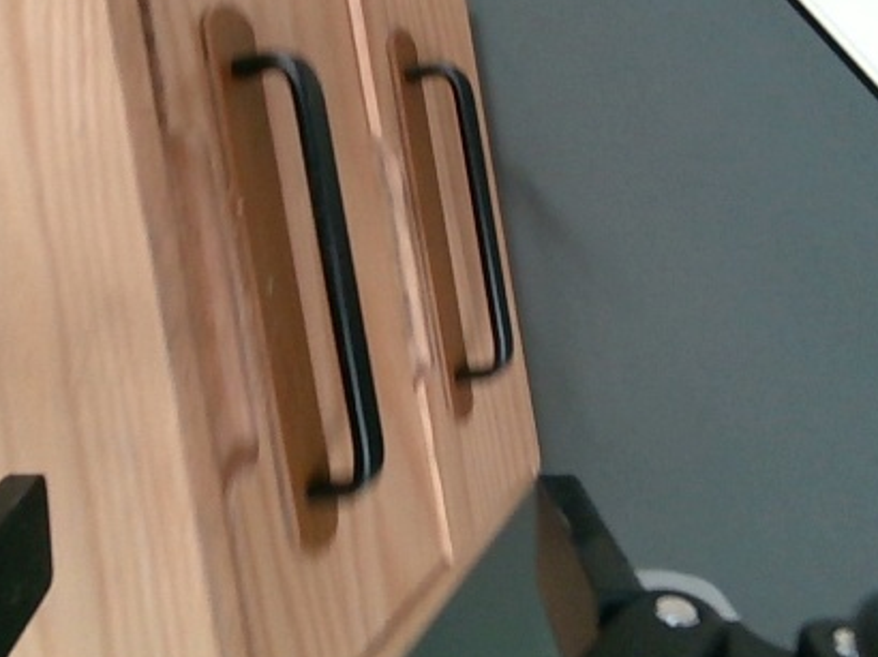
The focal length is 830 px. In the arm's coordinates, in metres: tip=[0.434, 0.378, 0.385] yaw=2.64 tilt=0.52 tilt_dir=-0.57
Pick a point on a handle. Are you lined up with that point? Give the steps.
Handle: pixel (309, 99)
Spot straight below the gripper: (651, 232)
Gap right in the picture: about -0.072 m
Gap up in the picture: about 0.078 m
Picture right, in the arm's axes = (cos(yaw), sin(yaw)) = (cos(2.64), sin(2.64)) = (-0.877, 0.481)
Picture up, in the arm's axes = (-sin(yaw), cos(yaw)) = (-0.481, -0.877)
Move = gap right * picture right + gap up * picture up = -0.072 * (-0.877, 0.481) + 0.078 * (-0.481, -0.877) = (0.026, -0.103) m
Goal = tip + move = (0.434, 0.378) + (0.026, -0.103) = (0.460, 0.275) m
Length of the move = sqrt(0.026^2 + (-0.103)^2) = 0.106 m
Lined up (within 0.02 m)? 0.106 >= 0.02, so no
